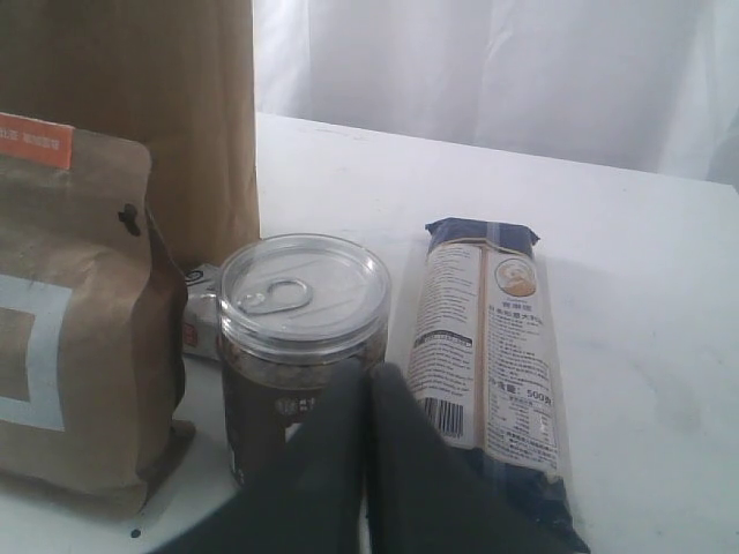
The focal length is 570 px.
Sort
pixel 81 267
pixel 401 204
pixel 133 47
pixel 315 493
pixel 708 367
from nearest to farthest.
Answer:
1. pixel 315 493
2. pixel 81 267
3. pixel 133 47
4. pixel 708 367
5. pixel 401 204

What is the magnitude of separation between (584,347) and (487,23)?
478mm

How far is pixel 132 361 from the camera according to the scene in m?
0.25

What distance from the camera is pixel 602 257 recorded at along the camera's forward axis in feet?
1.73

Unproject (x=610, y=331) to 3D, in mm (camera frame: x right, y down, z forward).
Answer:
(184, 59, 435)

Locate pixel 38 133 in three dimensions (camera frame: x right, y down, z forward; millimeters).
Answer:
(-132, -48, 230)

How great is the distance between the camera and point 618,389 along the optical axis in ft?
1.25

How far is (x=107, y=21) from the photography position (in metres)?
0.29

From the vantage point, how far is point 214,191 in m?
0.39

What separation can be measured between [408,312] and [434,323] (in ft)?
0.18

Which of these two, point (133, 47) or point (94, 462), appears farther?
point (133, 47)

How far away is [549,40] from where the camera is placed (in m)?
0.72

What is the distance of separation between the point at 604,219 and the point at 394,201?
21.8 cm

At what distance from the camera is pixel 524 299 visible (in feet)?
1.37

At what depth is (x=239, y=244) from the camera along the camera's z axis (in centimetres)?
43.5

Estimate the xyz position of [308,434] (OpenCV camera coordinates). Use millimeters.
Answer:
(-9, 27, 86)

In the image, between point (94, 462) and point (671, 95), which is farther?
point (671, 95)

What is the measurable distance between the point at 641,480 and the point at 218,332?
0.25 metres

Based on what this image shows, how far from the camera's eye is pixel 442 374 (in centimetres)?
34.1

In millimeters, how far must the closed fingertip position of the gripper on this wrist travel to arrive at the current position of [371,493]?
25

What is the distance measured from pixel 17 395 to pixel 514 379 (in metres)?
0.26

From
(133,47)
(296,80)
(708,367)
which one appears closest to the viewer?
(133,47)

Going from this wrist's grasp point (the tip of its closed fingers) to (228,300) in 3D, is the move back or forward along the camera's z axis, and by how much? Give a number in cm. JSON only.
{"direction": "forward", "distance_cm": 12.8}

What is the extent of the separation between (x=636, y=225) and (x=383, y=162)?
28.6cm

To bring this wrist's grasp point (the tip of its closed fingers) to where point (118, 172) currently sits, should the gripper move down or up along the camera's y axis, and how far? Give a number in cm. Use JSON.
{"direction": "up", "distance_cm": 6.5}

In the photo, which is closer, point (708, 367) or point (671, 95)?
point (708, 367)

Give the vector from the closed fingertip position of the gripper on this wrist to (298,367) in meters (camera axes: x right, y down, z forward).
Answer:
(-0.029, 0.016, 0.118)
